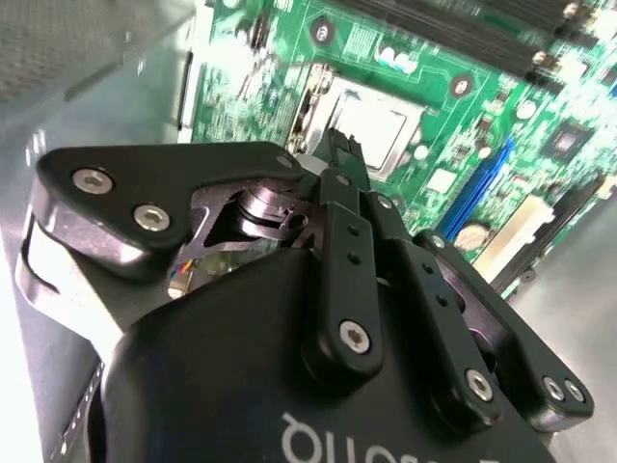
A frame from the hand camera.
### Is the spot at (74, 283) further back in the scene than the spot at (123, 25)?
No

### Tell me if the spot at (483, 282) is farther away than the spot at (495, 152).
No

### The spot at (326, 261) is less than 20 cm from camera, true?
Yes

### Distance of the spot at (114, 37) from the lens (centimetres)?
12.1 cm

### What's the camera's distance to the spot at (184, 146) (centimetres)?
10.0 cm

